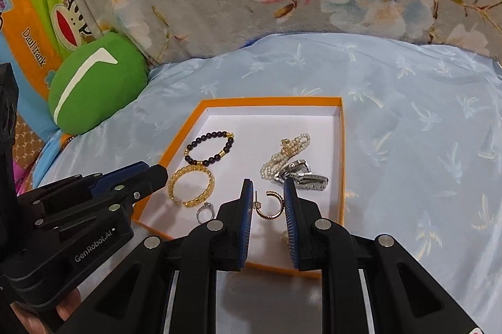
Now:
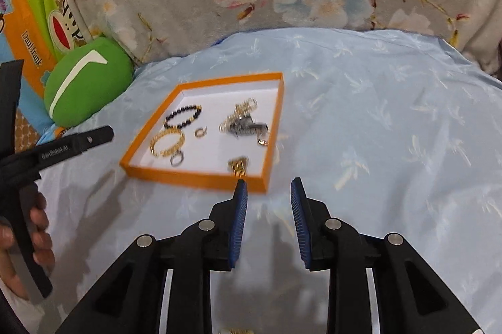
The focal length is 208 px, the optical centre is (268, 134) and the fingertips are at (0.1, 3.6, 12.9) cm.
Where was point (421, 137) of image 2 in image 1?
[490, 197]
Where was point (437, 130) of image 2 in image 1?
out of view
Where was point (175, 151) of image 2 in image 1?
[202, 202]
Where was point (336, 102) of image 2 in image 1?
[405, 143]
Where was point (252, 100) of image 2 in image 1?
[305, 136]
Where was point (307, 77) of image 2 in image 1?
[368, 103]
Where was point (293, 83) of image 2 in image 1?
[352, 110]
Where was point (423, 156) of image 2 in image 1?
[491, 223]
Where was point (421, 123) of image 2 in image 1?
[488, 176]
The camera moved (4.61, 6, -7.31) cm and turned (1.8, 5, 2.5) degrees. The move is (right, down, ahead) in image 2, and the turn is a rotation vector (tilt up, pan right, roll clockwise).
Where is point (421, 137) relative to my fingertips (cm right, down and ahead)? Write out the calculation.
Same point in image 1: (490, 197)
Lens distortion: too large to triangulate
Depth by eye ≈ 21.4 cm
Right of the camera ≈ 19.6 cm
Down from the camera ≈ 0.3 cm
From the fingertips = (right, down, depth) − fingertips = (19.6, 0.3, 21.4) − (0.1, 3.6, 12.9) = (19.5, -3.3, 8.5) cm
Is that point where the fingertips would close? no
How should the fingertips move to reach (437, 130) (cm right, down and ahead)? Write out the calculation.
Same point in image 1: out of view, so can't triangulate
Depth by eye ≈ 21.3 cm
Right of the camera ≈ 22.9 cm
Down from the camera ≈ -0.6 cm
From the fingertips = (right, down, depth) − fingertips = (22.9, -0.6, 21.3) − (0.1, 3.6, 12.9) = (22.8, -4.2, 8.4) cm
Is that point where the fingertips would close? no
